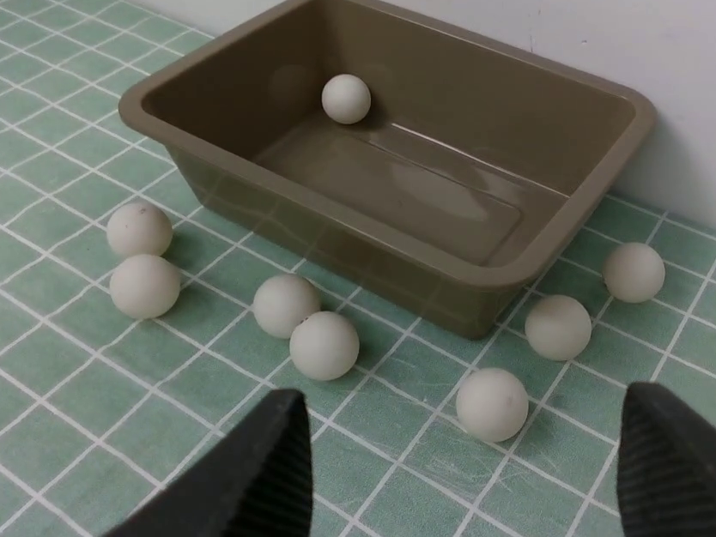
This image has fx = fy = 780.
Question: Looking at the ball @ <634, 272>, how wide is it (cm)? Answer in JSON.
Answer: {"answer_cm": 3.4}

Question: Can you tell how far the ball @ <634, 272> is from the camera (cm)? Answer in JSON.
Answer: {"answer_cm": 43.2}

